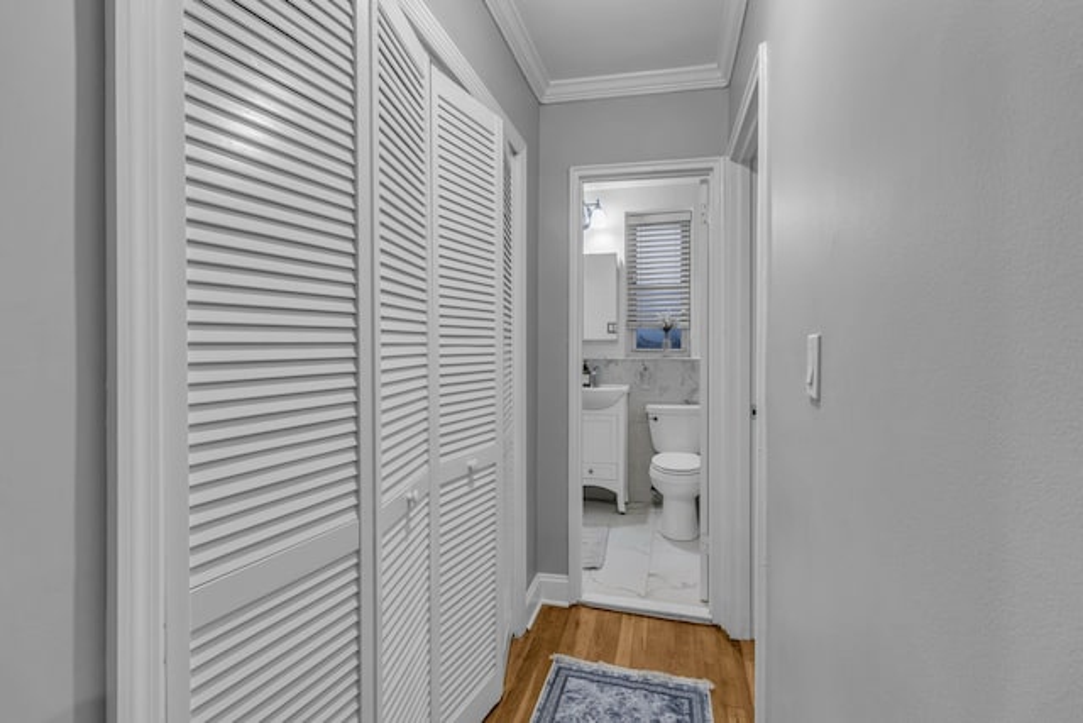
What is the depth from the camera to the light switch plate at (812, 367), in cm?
108.9
